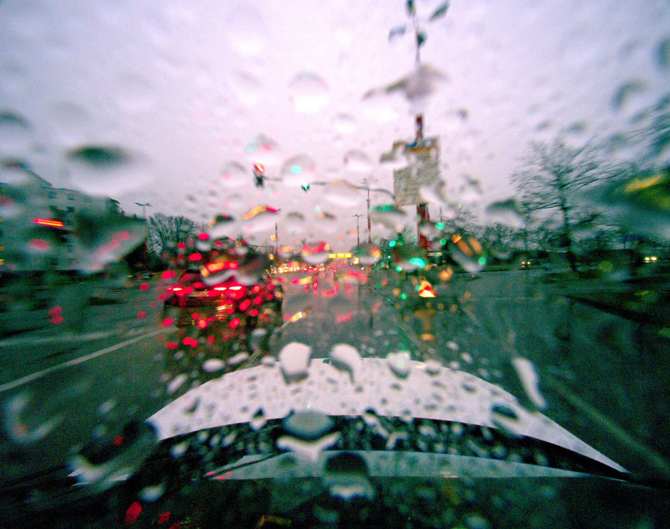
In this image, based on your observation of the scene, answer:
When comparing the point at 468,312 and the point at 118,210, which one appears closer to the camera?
the point at 468,312

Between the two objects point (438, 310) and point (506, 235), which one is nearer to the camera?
point (438, 310)

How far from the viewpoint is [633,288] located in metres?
11.8

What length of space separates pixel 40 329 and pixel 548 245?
2928 cm

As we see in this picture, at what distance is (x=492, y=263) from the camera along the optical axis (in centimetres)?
7230

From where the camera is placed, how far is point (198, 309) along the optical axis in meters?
4.85

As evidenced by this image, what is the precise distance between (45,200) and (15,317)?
2691 inches

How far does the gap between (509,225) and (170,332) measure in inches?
2134

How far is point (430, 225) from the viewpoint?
11.2 meters

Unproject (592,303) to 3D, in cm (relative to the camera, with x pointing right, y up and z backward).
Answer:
(870, -139, -862)

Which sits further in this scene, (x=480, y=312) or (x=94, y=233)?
(x=94, y=233)

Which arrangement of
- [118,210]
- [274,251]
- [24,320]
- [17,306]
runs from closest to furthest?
[24,320]
[17,306]
[274,251]
[118,210]

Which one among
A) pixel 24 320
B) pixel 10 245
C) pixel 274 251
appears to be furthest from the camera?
pixel 10 245

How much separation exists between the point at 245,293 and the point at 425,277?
6557 millimetres

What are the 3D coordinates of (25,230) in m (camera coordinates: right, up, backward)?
(-60.30, 6.26, -48.11)

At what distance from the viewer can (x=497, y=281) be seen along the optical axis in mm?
8685

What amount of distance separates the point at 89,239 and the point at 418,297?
7449cm

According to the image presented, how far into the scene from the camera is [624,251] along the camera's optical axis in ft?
47.3

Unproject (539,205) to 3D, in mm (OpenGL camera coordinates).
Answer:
(19564, 5583, -24567)

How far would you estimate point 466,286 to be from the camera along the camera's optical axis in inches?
354

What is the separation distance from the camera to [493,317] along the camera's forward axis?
724cm

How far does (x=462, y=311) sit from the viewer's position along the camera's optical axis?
8921mm

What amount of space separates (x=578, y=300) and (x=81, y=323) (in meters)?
17.0
